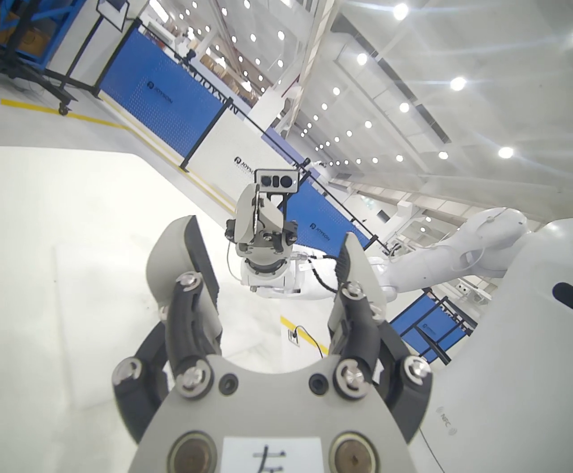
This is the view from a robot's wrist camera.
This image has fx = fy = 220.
How far does the camera sit from the bare tabletop at (x=67, y=200)? Give it in metres. Number only.
=> 0.32
what is distance of point (x=62, y=248) to the camera
Give it in metres. Number only.
=> 0.26
Tell me if point (x=348, y=28) is beyond 10 m from the camera. True or false?
=> false
Need the farther of point (x=359, y=227) and point (x=166, y=170) from the camera.
=> point (x=359, y=227)
If I'm looking through this camera, how far away is point (x=313, y=213)? Give it in metres. Number only.
=> 3.54
